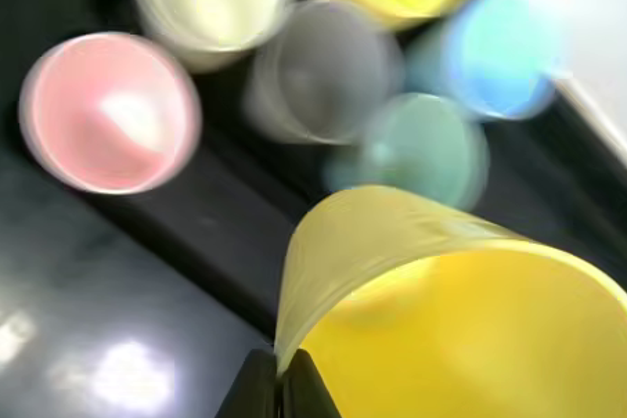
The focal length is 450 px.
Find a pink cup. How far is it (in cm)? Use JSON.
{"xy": [111, 114], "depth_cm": 24.1}
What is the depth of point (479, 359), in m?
0.124
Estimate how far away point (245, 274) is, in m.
0.331
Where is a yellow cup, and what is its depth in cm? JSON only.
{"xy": [474, 337], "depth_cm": 12.8}
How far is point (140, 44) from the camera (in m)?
0.215
